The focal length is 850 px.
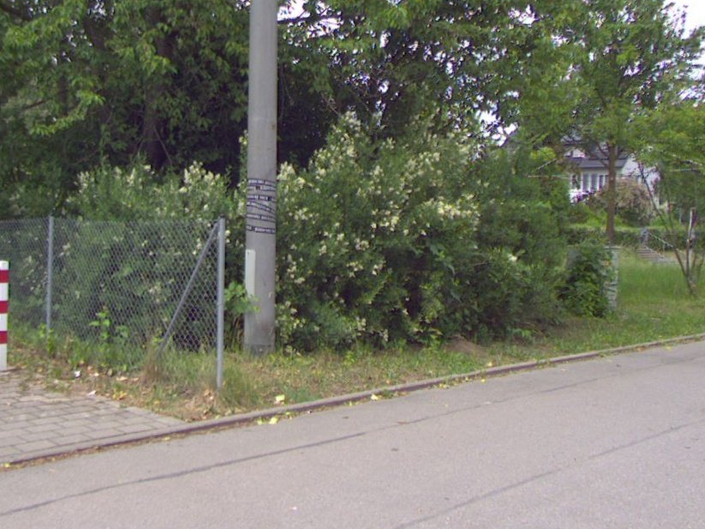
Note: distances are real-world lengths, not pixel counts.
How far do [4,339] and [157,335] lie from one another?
1.66 meters

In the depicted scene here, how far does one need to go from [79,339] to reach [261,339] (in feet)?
7.52

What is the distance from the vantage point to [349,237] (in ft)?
28.9

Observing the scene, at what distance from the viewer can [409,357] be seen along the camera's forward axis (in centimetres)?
876

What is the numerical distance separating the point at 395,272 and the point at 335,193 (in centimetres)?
117

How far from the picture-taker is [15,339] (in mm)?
8223

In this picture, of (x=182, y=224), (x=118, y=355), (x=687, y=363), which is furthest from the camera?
(x=687, y=363)

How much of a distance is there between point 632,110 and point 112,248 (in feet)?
39.4

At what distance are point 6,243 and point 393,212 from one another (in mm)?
4584

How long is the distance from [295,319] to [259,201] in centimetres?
152

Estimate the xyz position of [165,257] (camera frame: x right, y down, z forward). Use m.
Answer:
(-1.79, -0.06, 8.02)

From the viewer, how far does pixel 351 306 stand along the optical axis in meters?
9.09

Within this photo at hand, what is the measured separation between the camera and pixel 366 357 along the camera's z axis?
854 cm

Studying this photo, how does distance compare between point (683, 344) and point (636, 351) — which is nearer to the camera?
point (636, 351)

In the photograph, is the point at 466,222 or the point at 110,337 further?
the point at 466,222

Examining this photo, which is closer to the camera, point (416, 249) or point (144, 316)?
point (144, 316)

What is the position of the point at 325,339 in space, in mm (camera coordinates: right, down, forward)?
(-289, 728, 8678)

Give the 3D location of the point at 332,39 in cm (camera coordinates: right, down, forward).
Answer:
(-19, -208, 819)

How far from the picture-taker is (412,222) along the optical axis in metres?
9.16

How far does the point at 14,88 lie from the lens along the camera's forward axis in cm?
1363

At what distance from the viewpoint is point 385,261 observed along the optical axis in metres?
9.33

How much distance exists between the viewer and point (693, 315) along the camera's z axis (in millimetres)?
14395

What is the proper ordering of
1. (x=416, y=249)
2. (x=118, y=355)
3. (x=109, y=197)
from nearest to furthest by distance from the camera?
(x=118, y=355)
(x=109, y=197)
(x=416, y=249)
